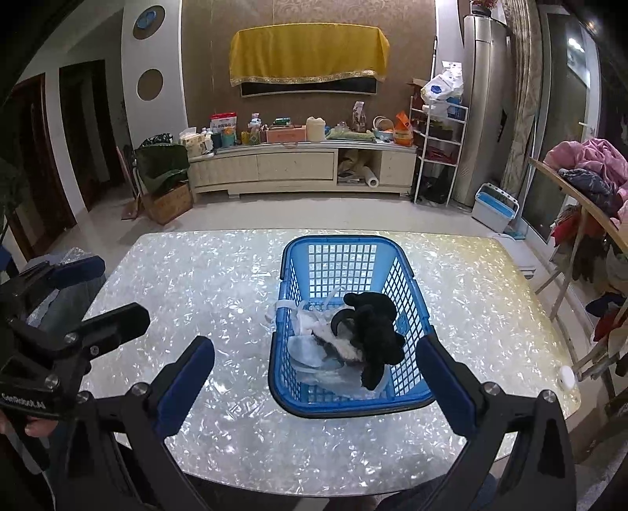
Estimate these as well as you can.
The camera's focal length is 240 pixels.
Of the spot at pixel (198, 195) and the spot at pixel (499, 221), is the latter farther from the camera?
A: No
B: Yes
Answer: A
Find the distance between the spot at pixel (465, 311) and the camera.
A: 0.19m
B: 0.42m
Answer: B
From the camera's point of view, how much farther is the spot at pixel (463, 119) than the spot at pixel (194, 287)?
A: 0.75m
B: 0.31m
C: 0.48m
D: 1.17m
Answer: A
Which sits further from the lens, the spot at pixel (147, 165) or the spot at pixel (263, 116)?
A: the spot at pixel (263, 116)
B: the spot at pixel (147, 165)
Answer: A
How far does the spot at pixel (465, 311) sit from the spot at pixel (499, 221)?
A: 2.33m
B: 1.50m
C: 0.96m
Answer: B
